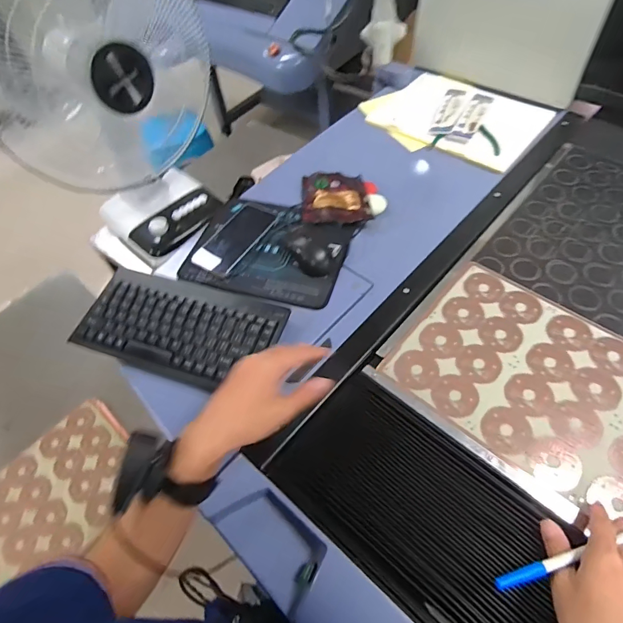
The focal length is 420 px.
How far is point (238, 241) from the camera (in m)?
0.709
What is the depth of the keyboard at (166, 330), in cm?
59.5
